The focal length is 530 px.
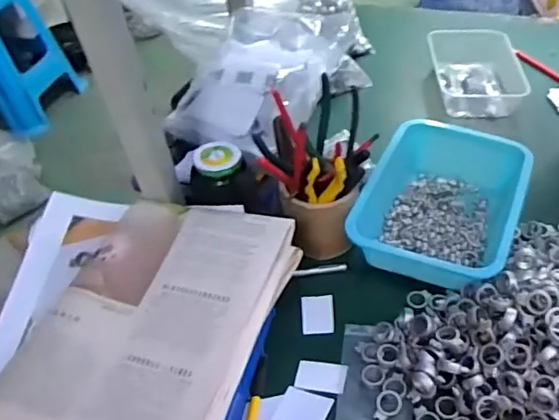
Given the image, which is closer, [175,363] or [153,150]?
[175,363]

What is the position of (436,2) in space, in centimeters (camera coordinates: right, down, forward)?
(75.6, -97.9, 260.0)

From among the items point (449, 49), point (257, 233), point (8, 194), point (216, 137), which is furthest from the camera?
point (8, 194)

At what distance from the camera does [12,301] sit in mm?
564

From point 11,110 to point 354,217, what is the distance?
1997 mm

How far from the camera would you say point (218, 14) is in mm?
902

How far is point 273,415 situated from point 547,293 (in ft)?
1.04

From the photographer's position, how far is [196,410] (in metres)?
0.45

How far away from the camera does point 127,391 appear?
18.85 inches

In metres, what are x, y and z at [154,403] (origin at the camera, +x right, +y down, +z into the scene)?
(-0.105, 0.166, 0.464)

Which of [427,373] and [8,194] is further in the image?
[8,194]

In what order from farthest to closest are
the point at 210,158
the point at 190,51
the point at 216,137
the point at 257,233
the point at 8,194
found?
the point at 8,194 → the point at 190,51 → the point at 216,137 → the point at 210,158 → the point at 257,233

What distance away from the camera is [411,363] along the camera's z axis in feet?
1.80

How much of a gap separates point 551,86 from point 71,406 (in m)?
0.91

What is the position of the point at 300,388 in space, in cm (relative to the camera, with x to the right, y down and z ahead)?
(2.2, 19.4, 56.6)

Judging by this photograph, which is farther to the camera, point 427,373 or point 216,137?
point 216,137

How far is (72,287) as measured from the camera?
57.3 centimetres

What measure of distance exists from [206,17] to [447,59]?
17.15 inches

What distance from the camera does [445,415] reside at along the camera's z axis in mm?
511

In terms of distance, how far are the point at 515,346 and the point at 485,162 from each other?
343 mm

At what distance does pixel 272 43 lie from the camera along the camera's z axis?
82.5cm

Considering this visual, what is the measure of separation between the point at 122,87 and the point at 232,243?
171mm

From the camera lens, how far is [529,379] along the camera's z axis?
491 mm
